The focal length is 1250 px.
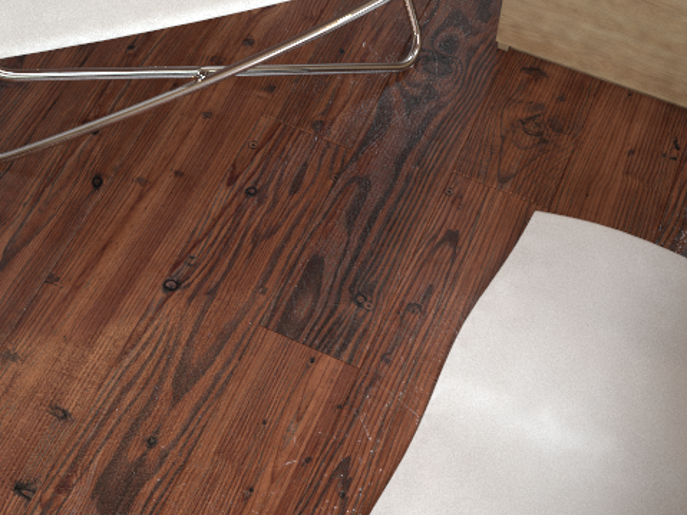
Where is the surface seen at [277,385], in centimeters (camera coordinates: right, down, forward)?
(-8, 15, 152)

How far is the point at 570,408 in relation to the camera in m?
1.48

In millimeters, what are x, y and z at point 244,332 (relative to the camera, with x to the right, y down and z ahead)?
(-120, 87, 1547)

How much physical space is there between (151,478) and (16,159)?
1.55ft

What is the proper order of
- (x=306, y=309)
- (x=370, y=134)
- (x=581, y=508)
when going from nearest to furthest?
(x=581, y=508) → (x=306, y=309) → (x=370, y=134)

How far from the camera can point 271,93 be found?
1.71m

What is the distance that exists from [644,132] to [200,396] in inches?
26.8

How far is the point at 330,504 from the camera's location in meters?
1.45

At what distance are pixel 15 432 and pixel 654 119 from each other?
2.98ft

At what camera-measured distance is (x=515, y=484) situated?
1448mm

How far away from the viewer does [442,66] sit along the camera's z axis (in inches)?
68.2

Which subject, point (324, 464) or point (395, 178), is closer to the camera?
point (324, 464)

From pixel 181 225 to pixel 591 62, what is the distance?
1.92 feet

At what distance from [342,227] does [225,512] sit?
1.24 ft

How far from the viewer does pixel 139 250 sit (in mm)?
1596

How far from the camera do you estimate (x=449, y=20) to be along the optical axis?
1.77 meters

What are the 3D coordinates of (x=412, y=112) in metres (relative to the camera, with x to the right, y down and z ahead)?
(0.09, -0.20, 1.70)

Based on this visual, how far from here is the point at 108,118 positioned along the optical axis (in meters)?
1.56

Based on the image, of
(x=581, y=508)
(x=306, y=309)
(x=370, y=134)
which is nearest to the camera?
(x=581, y=508)

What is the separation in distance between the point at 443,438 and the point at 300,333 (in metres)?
0.21

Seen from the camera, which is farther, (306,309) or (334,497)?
(306,309)

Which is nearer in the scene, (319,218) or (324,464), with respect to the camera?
(324,464)

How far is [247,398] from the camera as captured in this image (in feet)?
4.95
